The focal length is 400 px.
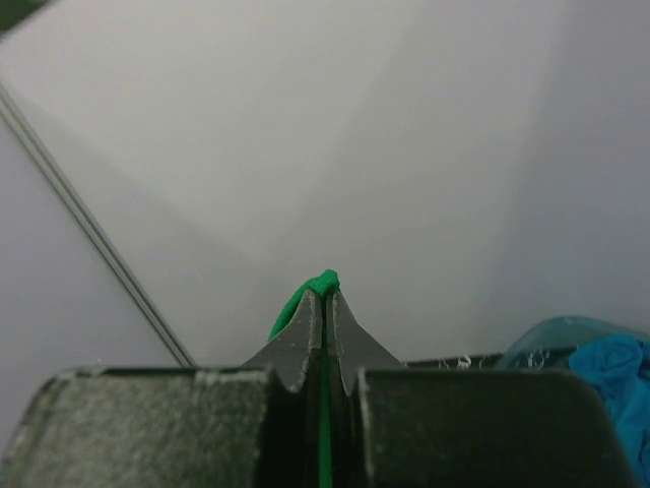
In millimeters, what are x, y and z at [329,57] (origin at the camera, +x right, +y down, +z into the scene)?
(1, -304, 631)

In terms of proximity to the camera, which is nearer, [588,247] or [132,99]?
[588,247]

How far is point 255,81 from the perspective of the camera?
684 mm

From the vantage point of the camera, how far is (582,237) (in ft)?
2.182

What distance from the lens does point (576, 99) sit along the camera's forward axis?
56.6 cm

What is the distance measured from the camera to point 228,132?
746 mm

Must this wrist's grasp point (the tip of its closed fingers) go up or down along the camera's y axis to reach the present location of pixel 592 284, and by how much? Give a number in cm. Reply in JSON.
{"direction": "down", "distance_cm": 4.4}

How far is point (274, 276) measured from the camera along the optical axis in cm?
89.7

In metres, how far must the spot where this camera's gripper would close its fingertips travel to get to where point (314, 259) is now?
0.695

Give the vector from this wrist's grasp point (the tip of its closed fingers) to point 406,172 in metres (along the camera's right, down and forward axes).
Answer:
(0.137, -0.152, 0.544)

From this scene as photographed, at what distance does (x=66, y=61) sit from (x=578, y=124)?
91.5cm

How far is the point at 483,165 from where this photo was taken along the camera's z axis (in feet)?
2.135

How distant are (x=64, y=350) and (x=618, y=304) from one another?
3.682ft

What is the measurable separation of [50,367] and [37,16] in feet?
2.268

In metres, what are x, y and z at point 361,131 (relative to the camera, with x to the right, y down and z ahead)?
(0.055, -0.199, 0.678)

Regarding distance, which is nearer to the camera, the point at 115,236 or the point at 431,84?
the point at 431,84

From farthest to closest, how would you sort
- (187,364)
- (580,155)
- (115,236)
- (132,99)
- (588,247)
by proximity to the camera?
(187,364) > (115,236) > (132,99) > (588,247) > (580,155)

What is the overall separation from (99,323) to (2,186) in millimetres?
359

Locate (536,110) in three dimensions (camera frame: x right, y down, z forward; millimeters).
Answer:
(310, -206, 588)

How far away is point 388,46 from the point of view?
60.0 centimetres

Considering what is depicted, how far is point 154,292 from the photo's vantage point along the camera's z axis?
1047 mm

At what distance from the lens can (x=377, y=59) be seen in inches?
24.17

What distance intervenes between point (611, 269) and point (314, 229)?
53.8cm

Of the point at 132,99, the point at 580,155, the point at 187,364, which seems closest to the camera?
the point at 580,155

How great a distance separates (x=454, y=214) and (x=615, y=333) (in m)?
0.353

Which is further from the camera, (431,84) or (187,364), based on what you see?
(187,364)

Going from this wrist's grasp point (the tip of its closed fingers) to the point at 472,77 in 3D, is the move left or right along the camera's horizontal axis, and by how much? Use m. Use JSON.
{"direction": "right", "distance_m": 0.217}
